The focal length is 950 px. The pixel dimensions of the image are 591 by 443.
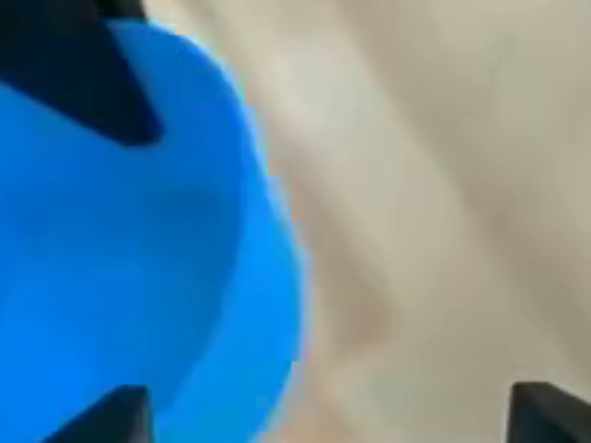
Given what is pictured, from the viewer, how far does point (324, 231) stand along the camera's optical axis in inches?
17.11

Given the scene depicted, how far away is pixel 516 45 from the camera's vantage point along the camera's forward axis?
17.07 inches

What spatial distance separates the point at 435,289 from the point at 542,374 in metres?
0.057

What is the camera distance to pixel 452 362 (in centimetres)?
40.0

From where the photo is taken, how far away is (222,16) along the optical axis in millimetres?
486

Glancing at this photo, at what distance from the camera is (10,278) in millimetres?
245

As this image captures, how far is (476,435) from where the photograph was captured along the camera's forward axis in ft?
1.273

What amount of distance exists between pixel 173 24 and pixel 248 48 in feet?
0.152

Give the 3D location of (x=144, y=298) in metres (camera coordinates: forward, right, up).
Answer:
(0.234, -0.038, -0.019)

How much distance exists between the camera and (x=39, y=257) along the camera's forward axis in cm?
24.5

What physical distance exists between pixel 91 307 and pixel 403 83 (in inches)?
9.68

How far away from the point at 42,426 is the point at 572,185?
0.262m

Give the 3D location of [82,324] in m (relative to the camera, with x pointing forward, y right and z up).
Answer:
(0.237, -0.054, -0.026)

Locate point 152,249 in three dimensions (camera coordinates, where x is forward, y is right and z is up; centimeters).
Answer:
(23.6, -3.6, -0.7)

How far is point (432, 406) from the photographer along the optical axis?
15.62 inches

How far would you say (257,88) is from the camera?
0.467 meters
